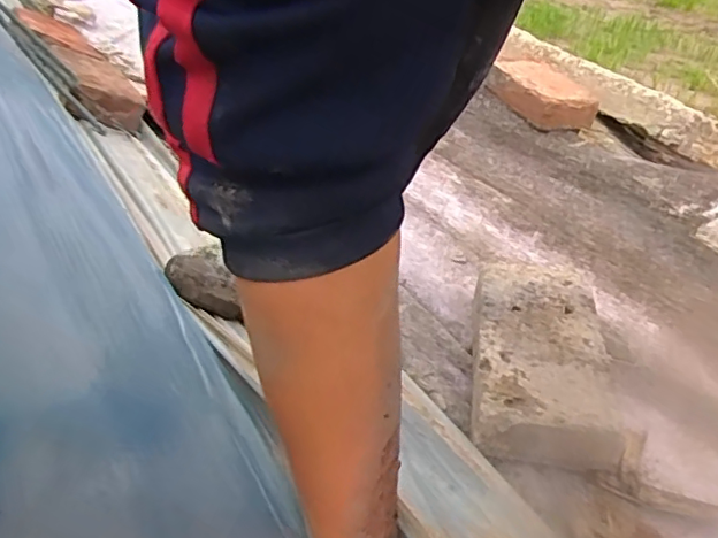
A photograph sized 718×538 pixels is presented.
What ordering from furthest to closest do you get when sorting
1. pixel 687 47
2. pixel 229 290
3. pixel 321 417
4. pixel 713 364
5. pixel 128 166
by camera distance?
1. pixel 687 47
2. pixel 128 166
3. pixel 713 364
4. pixel 229 290
5. pixel 321 417

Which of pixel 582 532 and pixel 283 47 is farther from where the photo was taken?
pixel 582 532

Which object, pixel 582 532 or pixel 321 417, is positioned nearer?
pixel 321 417

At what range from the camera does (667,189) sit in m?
0.95

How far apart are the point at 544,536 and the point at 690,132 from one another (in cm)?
83.3

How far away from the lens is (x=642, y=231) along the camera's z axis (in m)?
0.84

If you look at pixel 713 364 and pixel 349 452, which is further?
pixel 713 364

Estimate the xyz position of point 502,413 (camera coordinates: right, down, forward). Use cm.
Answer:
(11.2, 11.2, 50.0)

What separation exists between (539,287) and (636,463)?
18.9cm

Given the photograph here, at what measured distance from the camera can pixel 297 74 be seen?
19.2 centimetres

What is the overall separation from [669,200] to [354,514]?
2.580 ft

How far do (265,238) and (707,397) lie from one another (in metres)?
0.54

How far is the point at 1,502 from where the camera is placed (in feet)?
2.10

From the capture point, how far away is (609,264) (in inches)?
30.58

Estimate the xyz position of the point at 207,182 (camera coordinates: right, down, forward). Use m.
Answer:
(-0.056, -0.032, 0.238)

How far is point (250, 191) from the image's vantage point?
8.90 inches

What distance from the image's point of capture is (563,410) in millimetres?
499

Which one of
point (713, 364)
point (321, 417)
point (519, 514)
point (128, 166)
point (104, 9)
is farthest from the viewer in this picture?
point (104, 9)

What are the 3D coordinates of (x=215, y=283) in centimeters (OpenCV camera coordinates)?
(-12.2, 1.2, 54.7)

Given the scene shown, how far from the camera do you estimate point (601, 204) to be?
913mm

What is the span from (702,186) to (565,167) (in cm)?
19.7

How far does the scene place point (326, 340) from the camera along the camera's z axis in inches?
10.76

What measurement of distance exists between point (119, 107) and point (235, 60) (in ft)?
2.77
